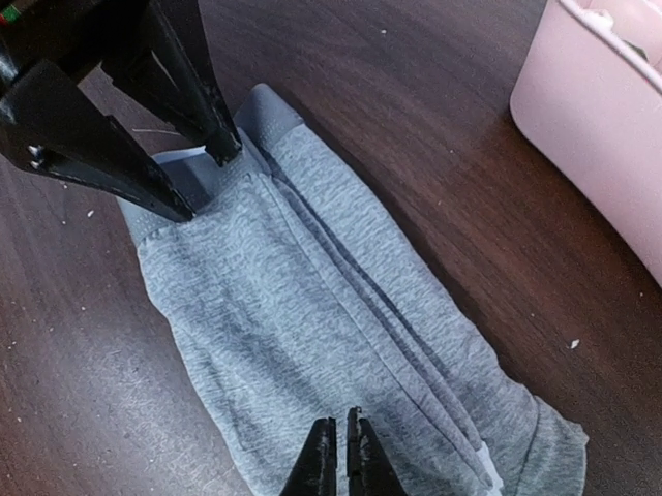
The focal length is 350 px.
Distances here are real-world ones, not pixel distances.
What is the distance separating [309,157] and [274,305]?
2.48 inches

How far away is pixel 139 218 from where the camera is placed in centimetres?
13.6

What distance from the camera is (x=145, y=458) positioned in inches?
4.83

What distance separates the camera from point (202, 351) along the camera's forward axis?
12.0cm

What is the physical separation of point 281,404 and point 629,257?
18.0 cm

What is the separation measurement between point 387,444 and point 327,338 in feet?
0.140

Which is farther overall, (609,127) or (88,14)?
(609,127)

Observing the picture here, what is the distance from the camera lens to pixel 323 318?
4.69 inches

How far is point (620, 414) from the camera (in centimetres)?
11.6

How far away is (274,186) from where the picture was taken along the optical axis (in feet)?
0.450

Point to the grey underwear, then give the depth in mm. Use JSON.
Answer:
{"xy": [310, 310], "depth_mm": 120}

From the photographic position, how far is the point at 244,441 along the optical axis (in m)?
0.111

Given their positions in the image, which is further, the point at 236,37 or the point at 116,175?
the point at 236,37

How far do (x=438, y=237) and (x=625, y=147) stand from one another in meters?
0.091

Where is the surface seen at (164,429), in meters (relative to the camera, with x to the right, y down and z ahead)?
(-0.075, 0.081, 0.127)

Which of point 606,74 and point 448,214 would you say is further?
point 448,214

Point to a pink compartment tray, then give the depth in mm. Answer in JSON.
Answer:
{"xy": [599, 134], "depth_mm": 111}

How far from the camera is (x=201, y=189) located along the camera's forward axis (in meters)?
0.142

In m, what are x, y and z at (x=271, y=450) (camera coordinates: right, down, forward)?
(-0.023, 0.073, 0.110)
